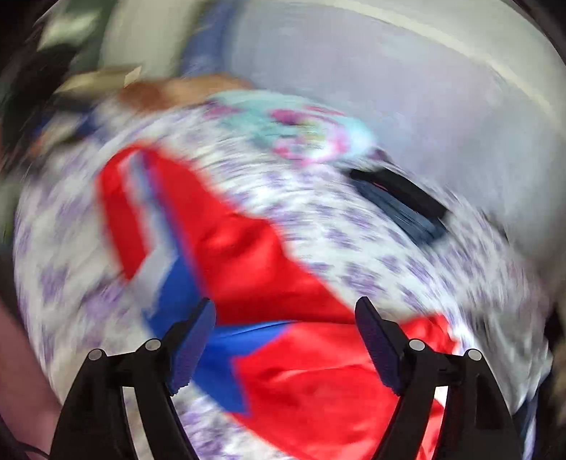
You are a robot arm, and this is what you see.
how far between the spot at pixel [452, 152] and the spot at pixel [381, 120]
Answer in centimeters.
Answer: roughly 28.5 cm
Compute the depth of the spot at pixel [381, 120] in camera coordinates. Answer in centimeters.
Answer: roughly 69.0 cm
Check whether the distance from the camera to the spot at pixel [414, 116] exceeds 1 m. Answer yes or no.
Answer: no
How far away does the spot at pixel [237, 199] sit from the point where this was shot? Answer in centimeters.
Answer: roughly 38.3 cm
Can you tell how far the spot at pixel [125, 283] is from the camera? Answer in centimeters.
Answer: roughly 20.5 cm
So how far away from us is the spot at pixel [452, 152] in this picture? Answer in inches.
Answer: roughly 22.2 in
